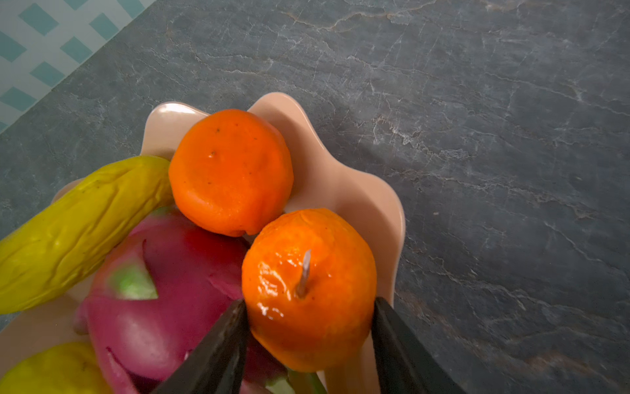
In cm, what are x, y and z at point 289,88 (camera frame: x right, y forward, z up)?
(-2.2, 24.2, 10.1)

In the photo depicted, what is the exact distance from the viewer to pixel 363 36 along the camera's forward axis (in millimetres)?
245

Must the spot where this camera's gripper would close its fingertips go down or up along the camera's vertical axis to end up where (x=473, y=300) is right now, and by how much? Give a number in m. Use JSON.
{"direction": "down", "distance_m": 0.022}

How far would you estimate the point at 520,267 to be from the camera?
0.499ft

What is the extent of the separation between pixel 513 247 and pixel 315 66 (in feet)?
0.763

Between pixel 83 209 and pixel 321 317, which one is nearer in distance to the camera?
pixel 321 317

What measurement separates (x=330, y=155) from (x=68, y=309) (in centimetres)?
21.0

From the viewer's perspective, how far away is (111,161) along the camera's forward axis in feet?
0.853

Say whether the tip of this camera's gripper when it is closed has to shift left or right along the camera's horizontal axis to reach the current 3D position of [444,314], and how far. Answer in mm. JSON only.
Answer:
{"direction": "right", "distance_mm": 94}

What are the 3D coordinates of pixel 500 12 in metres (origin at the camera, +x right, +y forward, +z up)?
(0.190, 0.219, 0.163)

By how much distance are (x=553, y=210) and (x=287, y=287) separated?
0.200 meters

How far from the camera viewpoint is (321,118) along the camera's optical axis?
22.2 cm

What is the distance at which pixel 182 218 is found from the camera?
14.3 centimetres

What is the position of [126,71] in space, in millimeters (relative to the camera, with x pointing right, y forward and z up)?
(-256, 309, 152)

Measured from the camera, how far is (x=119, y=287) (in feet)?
0.316

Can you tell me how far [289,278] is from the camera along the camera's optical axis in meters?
0.082

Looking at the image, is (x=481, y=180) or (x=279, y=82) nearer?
(x=481, y=180)

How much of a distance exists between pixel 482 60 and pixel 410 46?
66 mm

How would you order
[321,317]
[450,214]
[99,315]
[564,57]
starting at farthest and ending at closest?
[564,57] > [450,214] > [99,315] > [321,317]

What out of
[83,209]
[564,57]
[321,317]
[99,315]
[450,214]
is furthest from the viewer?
[564,57]

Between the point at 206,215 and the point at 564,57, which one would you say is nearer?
the point at 206,215

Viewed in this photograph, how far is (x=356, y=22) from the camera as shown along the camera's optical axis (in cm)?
25.3

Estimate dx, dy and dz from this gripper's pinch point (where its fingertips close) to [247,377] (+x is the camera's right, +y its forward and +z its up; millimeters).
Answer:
(-28, 7, -31)

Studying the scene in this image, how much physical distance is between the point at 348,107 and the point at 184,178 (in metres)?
0.164

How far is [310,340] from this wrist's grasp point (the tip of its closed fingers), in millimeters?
15

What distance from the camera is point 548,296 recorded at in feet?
0.473

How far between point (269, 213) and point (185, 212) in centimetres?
4.5
